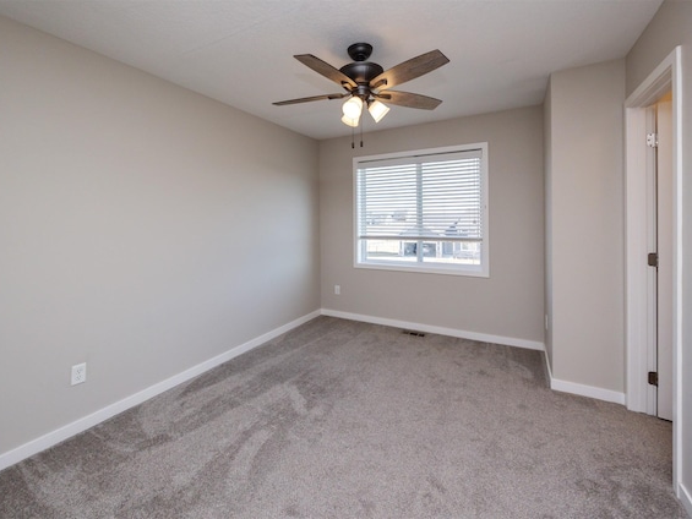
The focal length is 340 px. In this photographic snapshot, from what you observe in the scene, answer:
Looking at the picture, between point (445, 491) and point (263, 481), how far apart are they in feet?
3.03

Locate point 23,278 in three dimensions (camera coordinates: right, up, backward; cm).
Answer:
(-187, -11, -194)

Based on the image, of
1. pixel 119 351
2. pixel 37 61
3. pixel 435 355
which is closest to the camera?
pixel 37 61

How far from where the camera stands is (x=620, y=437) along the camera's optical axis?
2.13 metres

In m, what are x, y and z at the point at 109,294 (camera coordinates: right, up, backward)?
(-1.66, -0.25, -2.36)

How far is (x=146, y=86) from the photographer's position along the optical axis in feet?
8.39

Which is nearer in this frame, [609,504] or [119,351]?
[609,504]

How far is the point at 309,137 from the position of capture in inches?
179

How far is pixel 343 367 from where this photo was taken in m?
3.18

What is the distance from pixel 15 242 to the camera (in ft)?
6.22

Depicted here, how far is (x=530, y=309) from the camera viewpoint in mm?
3638

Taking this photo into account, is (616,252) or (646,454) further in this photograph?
(616,252)

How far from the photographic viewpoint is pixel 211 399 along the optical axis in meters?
2.60

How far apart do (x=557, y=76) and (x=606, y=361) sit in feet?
7.17

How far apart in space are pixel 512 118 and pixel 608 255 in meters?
1.80

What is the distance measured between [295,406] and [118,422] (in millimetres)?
1205

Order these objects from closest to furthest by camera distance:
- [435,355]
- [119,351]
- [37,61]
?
[37,61] → [119,351] → [435,355]

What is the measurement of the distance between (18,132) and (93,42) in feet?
2.43

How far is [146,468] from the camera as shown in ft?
6.11

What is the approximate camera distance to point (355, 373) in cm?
305

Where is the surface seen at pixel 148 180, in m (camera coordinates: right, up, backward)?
(-1.52, 0.61, -2.59)

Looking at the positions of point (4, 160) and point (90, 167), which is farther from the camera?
point (90, 167)

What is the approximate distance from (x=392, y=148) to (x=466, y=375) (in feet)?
9.00
